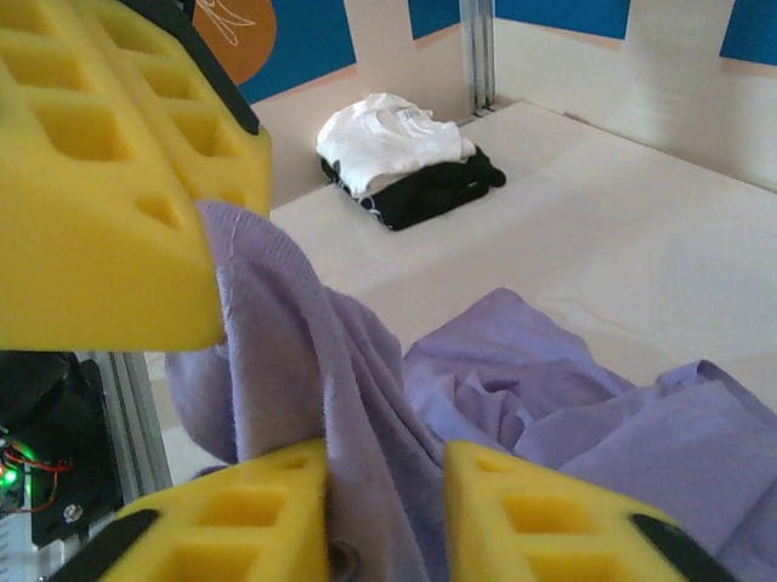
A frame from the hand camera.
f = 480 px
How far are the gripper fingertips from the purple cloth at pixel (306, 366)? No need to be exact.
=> ~3 cm.
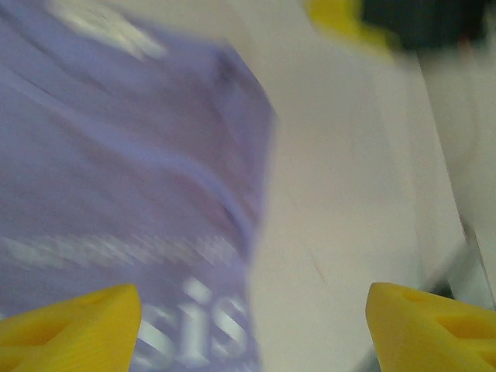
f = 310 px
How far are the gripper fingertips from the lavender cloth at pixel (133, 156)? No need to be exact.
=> ~15 cm.
